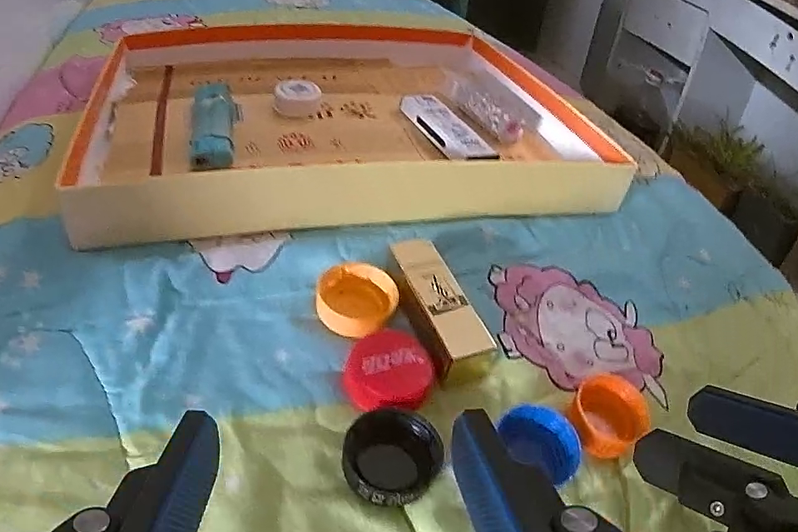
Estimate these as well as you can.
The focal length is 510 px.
If you counted objects on each side of the photo's vertical midline, which side's count, right or left, would leave out the blue cap at x=541, y=440?
left

If something is placed just right of the blue cap at x=541, y=440 in the picture, is it on the side of the blue cap at x=541, y=440 that faces the teal tube?
no

Turning the image 90 degrees clockwise, in which half would the teal tube land, bottom or top?
top

